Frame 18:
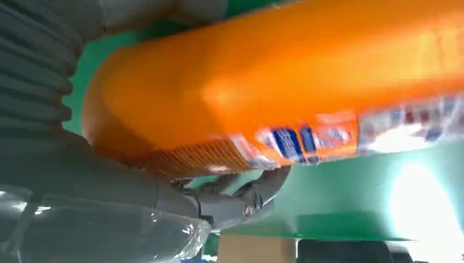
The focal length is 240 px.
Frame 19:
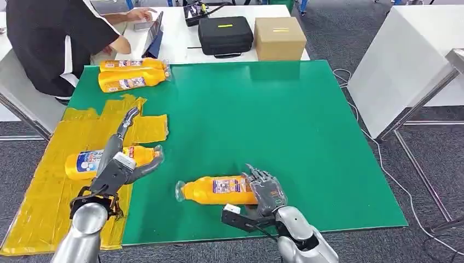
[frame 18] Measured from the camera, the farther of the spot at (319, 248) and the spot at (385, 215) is the spot at (319, 248).
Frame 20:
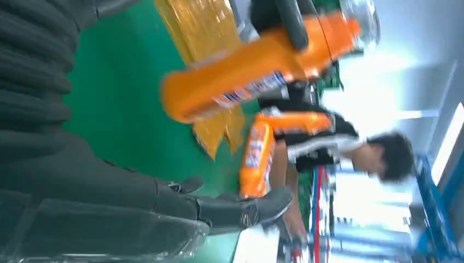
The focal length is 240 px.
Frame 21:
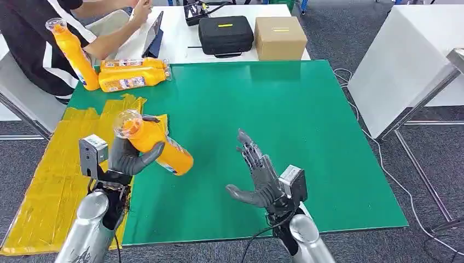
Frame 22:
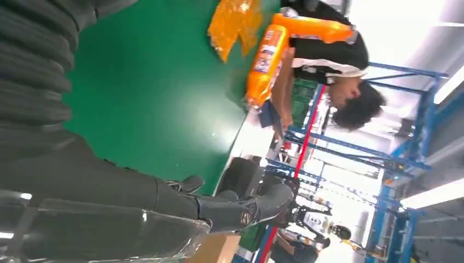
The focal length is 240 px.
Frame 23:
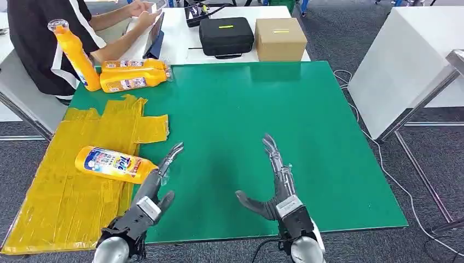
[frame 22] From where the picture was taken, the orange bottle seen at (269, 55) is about 773 millimeters away.
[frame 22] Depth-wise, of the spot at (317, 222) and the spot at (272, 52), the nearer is the spot at (272, 52).
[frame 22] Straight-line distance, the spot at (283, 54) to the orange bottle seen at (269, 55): 99 millimeters.
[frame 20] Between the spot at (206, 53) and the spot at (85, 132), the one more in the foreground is the spot at (85, 132).
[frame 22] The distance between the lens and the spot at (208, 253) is 749 millimeters.
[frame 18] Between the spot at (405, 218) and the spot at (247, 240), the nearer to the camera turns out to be the spot at (405, 218).
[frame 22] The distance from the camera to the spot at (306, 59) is 986 millimeters.
